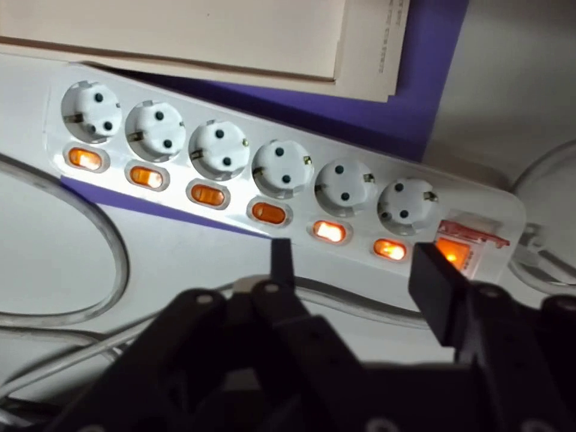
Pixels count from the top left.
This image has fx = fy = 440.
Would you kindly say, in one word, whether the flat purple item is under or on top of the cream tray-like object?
Under

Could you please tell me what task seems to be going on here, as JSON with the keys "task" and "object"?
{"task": "operating switches", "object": "power strip"}

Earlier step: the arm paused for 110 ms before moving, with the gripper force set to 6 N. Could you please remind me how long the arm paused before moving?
The arm paused for 110 ms before moving.

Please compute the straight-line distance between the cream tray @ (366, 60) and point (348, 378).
Around 23.4 cm

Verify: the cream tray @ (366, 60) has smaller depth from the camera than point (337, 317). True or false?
True

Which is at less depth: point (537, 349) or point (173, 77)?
Point (537, 349)

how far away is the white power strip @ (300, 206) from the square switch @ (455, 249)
Around 10.6 cm

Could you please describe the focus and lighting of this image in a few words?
Slightly soft focus, with dim, uneven lighting.

